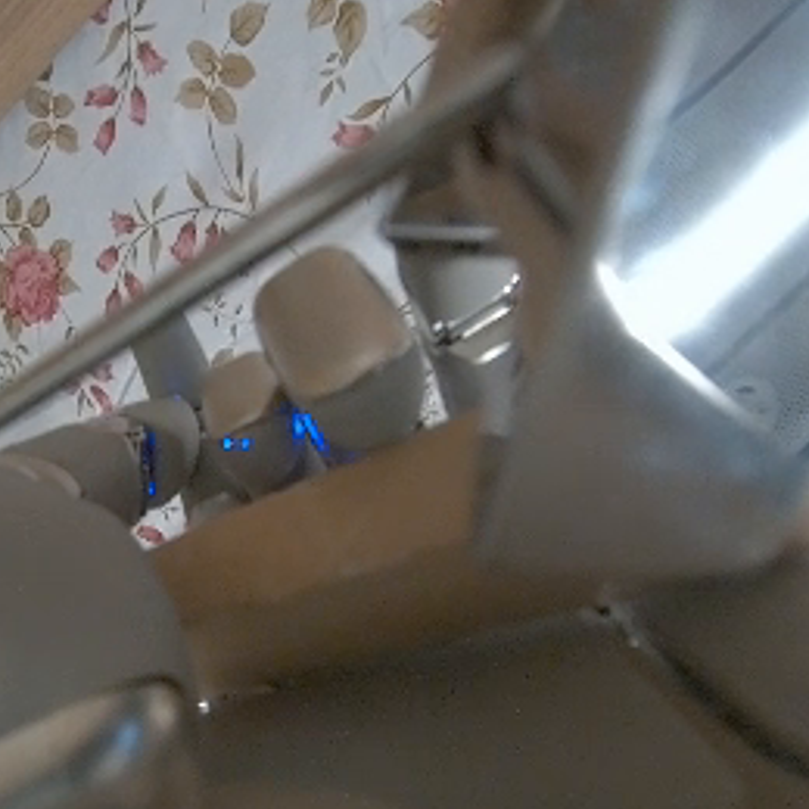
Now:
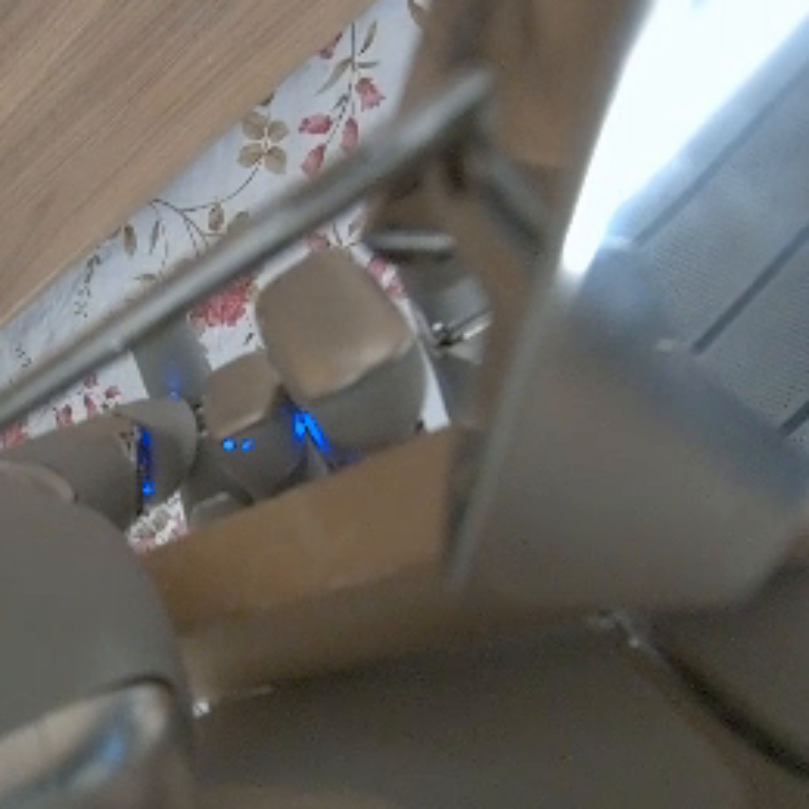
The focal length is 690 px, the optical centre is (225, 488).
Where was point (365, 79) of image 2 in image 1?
[144, 43]
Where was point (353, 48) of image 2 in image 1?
[126, 10]
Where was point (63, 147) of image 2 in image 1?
out of view
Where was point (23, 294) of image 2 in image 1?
out of view
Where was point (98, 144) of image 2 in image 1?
out of view
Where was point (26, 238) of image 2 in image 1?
out of view
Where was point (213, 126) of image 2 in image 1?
out of view
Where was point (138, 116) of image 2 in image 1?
out of view
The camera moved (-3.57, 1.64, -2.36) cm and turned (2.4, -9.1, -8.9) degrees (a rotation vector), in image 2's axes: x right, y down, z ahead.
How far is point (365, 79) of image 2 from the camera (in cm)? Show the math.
In image 1: (144, 43)
Lens distortion: small, but non-square pixels can throw off triangulation
Depth by eye ≈ 46.5 cm
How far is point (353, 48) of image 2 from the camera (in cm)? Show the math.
In image 1: (126, 10)
Lens distortion: small, but non-square pixels can throw off triangulation
Depth by eye ≈ 46.6 cm
